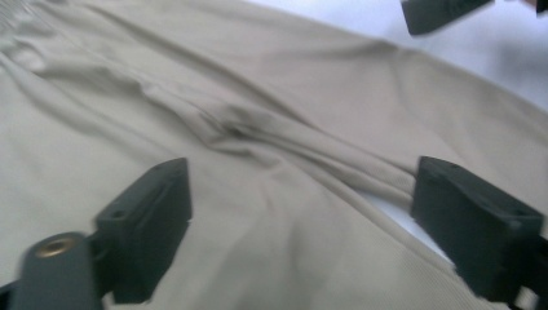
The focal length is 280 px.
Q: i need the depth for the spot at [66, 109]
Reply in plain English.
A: 198mm.
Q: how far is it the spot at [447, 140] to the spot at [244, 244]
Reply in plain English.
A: Somewhere around 147mm.
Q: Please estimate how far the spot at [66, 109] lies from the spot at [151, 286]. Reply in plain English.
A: My estimate is 189mm.
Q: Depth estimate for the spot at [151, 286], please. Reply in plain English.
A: Looks like 67mm.
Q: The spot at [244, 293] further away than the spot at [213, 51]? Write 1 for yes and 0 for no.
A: 0
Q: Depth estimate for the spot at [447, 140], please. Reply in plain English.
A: It's about 184mm away.
